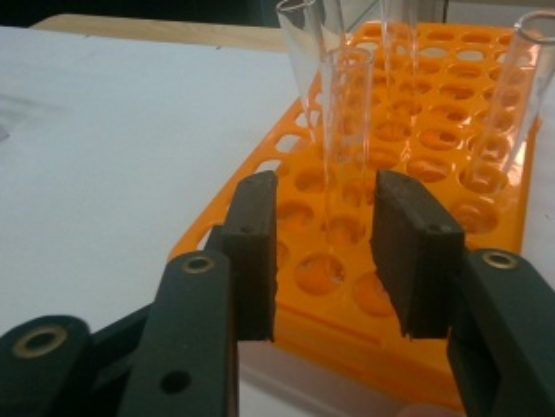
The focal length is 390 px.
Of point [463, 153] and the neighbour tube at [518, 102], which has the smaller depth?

The neighbour tube at [518, 102] sits closer.

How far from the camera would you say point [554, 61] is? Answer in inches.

Point [554, 61] sits about 4 inches away.

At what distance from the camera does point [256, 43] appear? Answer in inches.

That's 18 inches.

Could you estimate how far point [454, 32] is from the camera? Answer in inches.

It's roughly 10 inches from the lens.

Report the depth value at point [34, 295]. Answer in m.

Its depth is about 0.22 meters.

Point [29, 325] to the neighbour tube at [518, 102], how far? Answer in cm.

~15 centimeters

